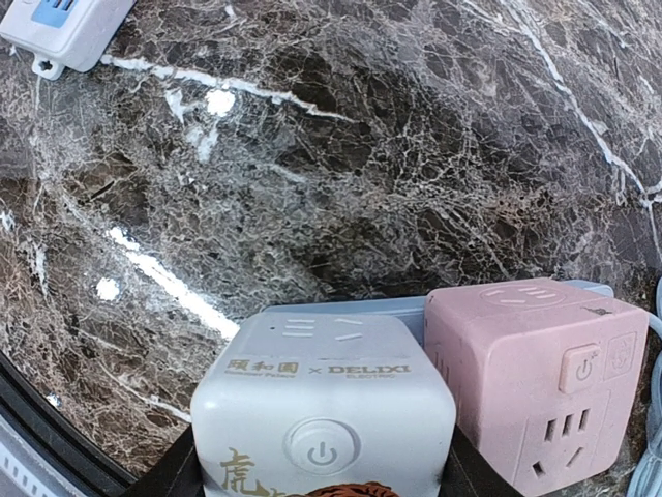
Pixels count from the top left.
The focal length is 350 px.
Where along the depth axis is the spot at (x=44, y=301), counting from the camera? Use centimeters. The depth is 16.4 cm.
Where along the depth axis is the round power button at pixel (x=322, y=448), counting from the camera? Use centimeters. The depth is 6.3 cm.
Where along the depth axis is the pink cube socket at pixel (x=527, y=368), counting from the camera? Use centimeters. The depth is 7.4 cm.
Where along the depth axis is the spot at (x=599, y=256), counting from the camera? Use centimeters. The depth is 15.7 cm.
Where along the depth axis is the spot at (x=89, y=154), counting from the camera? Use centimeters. The depth is 15.7 cm.
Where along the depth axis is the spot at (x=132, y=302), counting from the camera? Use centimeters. The depth is 16.3 cm.
